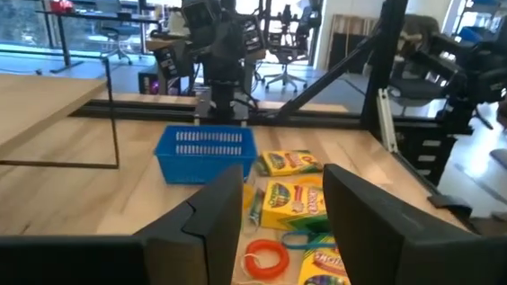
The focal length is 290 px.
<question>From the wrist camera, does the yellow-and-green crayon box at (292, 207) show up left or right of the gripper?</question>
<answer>Hmm, right.</answer>
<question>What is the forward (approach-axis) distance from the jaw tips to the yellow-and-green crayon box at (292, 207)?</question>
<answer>226 millimeters along the approach axis.</answer>
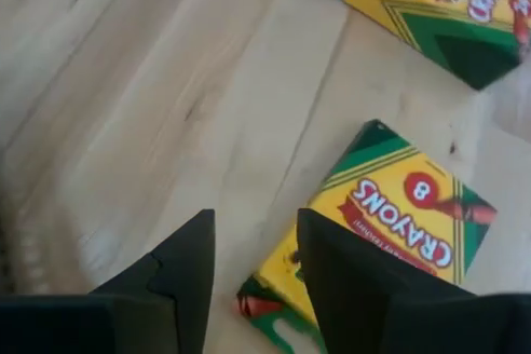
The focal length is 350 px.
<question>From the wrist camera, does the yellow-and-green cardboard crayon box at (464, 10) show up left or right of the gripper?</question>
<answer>Hmm, right.</answer>
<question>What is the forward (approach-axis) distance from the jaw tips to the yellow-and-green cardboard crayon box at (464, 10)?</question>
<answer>99 millimeters along the approach axis.</answer>
